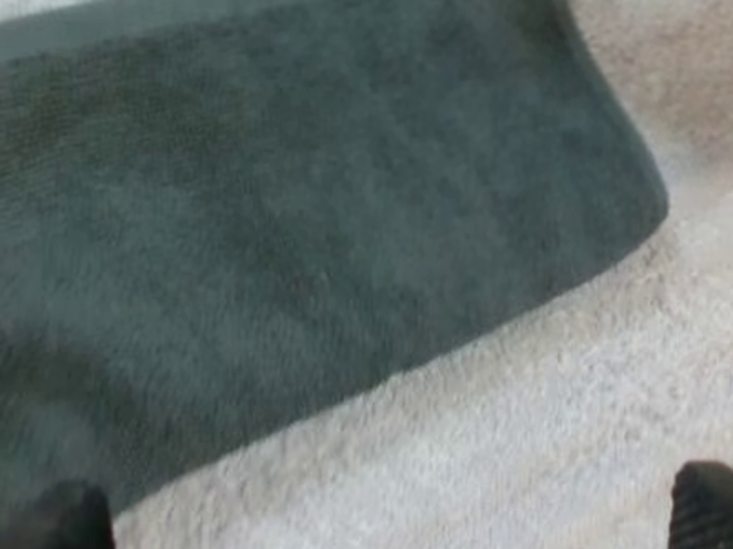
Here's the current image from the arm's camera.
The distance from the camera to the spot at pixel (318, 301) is 33cm.
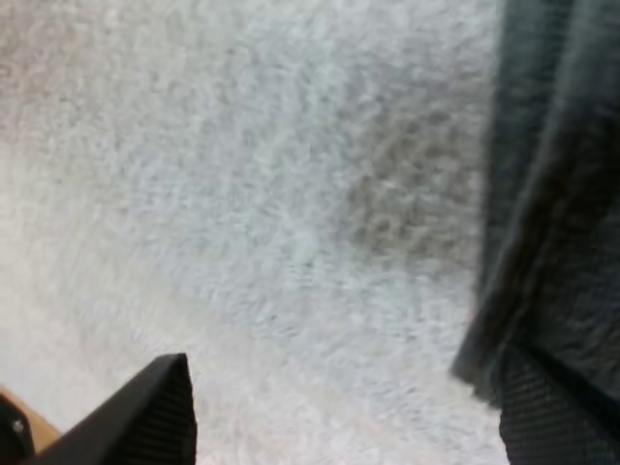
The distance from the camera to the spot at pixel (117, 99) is 21cm.
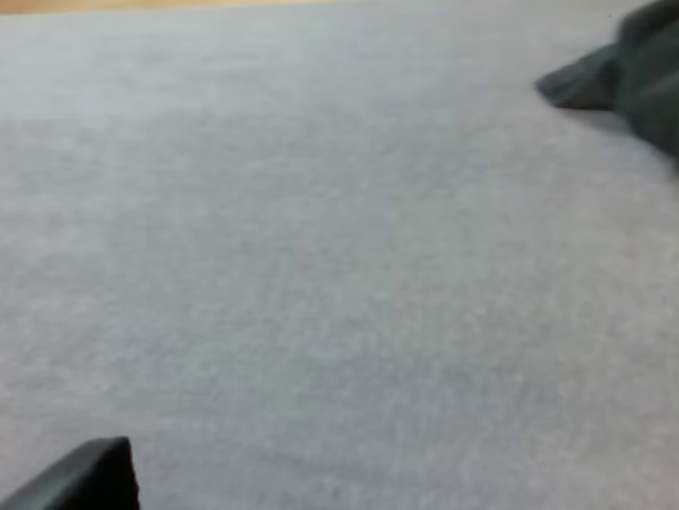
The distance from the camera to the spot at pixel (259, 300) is 56cm.
